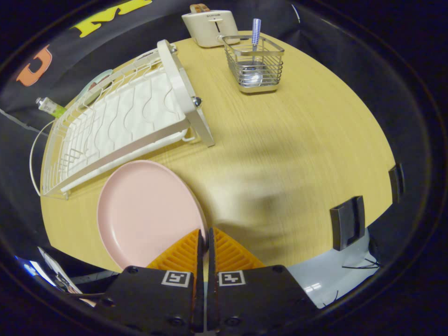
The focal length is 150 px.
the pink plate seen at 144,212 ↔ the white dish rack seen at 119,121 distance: 224 millimeters
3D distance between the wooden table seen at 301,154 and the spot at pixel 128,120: 299 millimeters
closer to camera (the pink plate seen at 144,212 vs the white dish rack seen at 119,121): The pink plate
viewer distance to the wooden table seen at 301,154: 173 millimeters
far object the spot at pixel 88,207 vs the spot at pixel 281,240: The spot at pixel 88,207
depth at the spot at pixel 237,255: 90 millimeters
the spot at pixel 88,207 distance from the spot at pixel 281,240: 314 millimeters
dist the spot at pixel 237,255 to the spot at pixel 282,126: 185 millimeters
